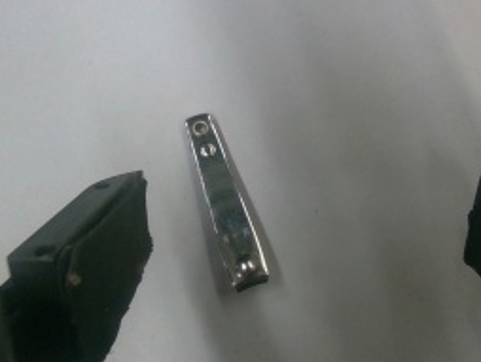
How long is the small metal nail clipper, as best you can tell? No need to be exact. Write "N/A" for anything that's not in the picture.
57 millimetres
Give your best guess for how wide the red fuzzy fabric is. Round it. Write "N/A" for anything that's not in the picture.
N/A
